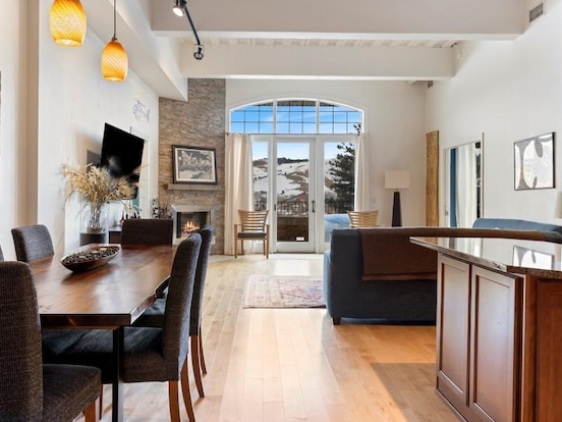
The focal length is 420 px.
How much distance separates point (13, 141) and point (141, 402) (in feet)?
7.00

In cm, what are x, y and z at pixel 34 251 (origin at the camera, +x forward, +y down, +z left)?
(249, 24, 149)

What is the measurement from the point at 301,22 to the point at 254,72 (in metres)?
1.85

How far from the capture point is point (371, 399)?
7.96 feet

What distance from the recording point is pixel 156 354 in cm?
174

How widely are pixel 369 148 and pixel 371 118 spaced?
2.02 ft

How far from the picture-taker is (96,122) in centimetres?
453

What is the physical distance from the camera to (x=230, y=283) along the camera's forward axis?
5520 millimetres

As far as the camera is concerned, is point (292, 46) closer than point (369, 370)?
No

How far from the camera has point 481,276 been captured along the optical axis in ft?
6.42

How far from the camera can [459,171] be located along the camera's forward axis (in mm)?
7252

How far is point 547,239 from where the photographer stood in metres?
3.56

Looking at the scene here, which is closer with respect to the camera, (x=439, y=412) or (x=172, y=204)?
(x=439, y=412)

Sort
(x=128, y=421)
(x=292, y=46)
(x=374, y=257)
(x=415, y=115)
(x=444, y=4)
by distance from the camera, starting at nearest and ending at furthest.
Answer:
(x=128, y=421) < (x=374, y=257) < (x=444, y=4) < (x=292, y=46) < (x=415, y=115)

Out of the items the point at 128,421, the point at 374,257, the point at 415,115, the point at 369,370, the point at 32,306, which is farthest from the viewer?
the point at 415,115

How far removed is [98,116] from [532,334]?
4.46 metres

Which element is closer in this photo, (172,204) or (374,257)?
(374,257)

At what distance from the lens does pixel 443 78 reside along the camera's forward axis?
726 cm

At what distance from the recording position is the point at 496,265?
1581 mm

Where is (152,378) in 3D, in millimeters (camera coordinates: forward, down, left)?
(1725, 685, 528)

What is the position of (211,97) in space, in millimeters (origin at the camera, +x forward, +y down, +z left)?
(8120, -2205, 1357)

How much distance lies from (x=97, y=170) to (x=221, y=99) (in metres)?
4.57

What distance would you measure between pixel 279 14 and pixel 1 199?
355 centimetres
